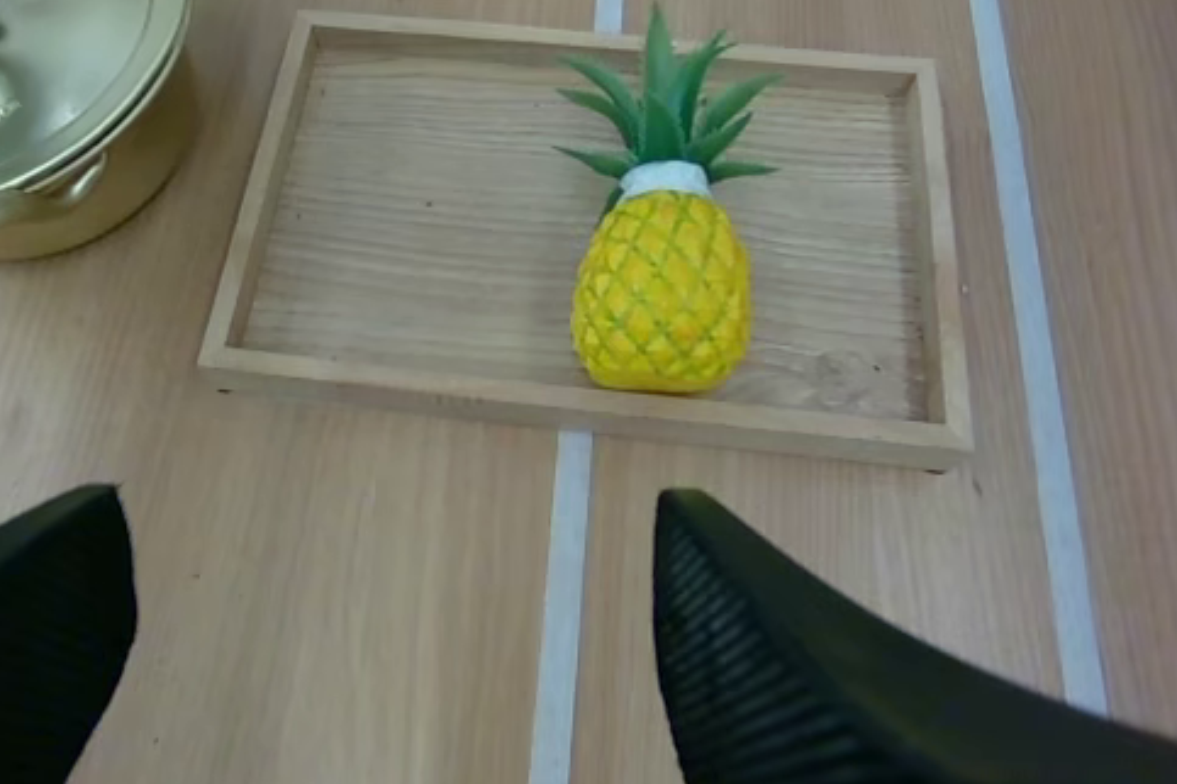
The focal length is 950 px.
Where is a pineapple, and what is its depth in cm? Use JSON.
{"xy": [664, 293], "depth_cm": 28.8}
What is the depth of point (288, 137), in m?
0.377
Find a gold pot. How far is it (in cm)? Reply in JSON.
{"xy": [1, 140], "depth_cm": 31.6}
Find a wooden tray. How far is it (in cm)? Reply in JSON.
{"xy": [413, 220], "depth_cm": 36.7}
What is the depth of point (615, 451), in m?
0.333
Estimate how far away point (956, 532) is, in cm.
31.6
